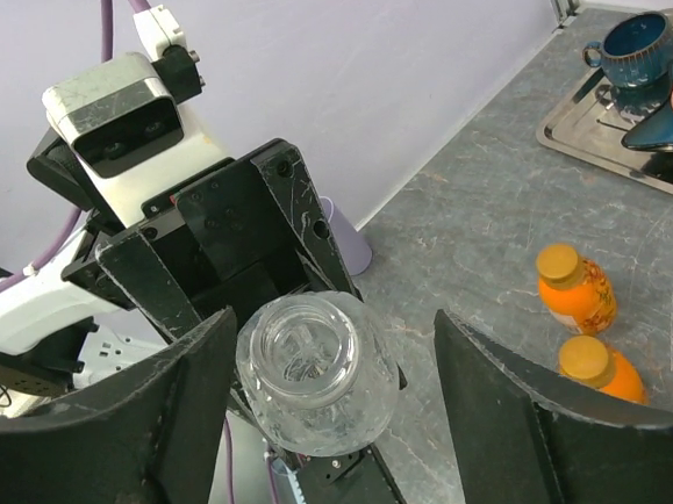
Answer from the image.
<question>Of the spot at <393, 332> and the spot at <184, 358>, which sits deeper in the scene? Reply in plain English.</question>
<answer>When the spot at <393, 332> and the spot at <184, 358> are compared by camera distance, the farther is the spot at <393, 332>.</answer>
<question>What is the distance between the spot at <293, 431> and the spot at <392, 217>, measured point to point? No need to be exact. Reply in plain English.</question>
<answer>Going straight from the spot at <293, 431> to the spot at <392, 217> covers 65 centimeters.</answer>
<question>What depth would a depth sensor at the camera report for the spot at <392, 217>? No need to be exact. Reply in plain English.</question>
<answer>The spot at <392, 217> is at a depth of 78 centimeters.</answer>
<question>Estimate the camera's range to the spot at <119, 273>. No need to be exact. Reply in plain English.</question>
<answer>From where the picture was taken, the spot at <119, 273> is about 19 centimeters away.</answer>
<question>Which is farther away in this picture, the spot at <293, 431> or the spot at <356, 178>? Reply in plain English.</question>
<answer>As for the spot at <293, 431> and the spot at <356, 178>, the farther away is the spot at <356, 178>.</answer>
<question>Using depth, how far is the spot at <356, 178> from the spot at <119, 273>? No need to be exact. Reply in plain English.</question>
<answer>The actual distance between the spot at <356, 178> and the spot at <119, 273> is close to 68 centimeters.</answer>
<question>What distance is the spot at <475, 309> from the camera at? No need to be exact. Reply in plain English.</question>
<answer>The spot at <475, 309> appears at a camera distance of 59 centimeters.</answer>
